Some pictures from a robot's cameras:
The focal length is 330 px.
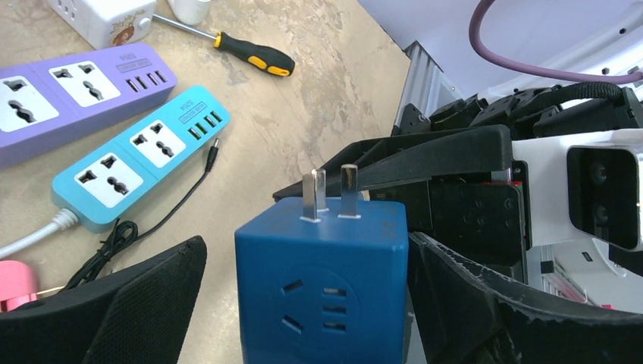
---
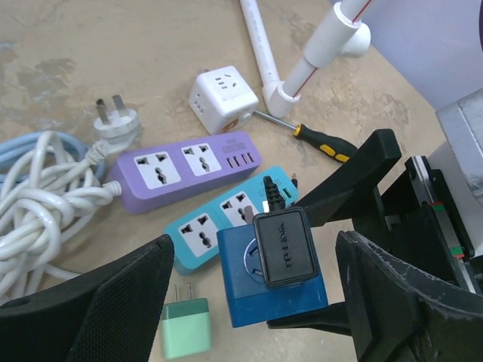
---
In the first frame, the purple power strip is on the left.
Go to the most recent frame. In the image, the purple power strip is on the left.
